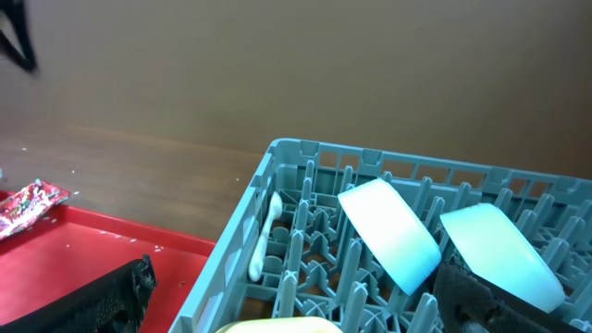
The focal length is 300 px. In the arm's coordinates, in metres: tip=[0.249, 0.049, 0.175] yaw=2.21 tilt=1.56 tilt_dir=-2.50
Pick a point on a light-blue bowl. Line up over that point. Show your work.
Light-blue bowl: at (388, 232)
Going straight down, the gripper lands: below the picture
Gap right in the picture ≈ 0.089 m
Gap up in the picture ≈ 0.140 m
Picture right, in the arm's axes = (cos(yaw), sin(yaw)) = (cos(2.21), sin(2.21)) = (-0.597, 0.803)
Picture up, in the arm's axes = (-sin(yaw), cos(yaw)) = (-0.803, -0.597)
Move = gap right × picture right + gap up × picture up = 0.089 × (-0.597, 0.803) + 0.140 × (-0.803, -0.597) = (-0.166, -0.012) m
Target = tip + move = (0.249, 0.049) + (-0.166, -0.012) = (0.083, 0.037) m
Length of the move = √((-0.166)² + (-0.012)²) = 0.166 m
Lined up already (within 0.02 m)? 0.166 ≥ 0.02, so no
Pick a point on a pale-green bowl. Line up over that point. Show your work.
Pale-green bowl: at (495, 244)
Going straight down, the gripper lands: below the picture
Gap right in the picture ≈ 0.180 m
Gap up in the picture ≈ 0.134 m
Picture right, in the arm's axes = (cos(yaw), sin(yaw)) = (cos(2.21), sin(2.21)) = (-0.597, 0.803)
Picture up, in the arm's axes = (-sin(yaw), cos(yaw)) = (-0.803, -0.597)
Move = gap right × picture right + gap up × picture up = 0.180 × (-0.597, 0.803) + 0.134 × (-0.803, -0.597) = (-0.215, 0.065) m
Target = tip + move = (0.249, 0.049) + (-0.215, 0.065) = (0.034, 0.114) m
Length of the move = √((-0.215)² + 0.065²) = 0.225 m
Lined up already (within 0.02 m)? 0.225 ≥ 0.02, so no
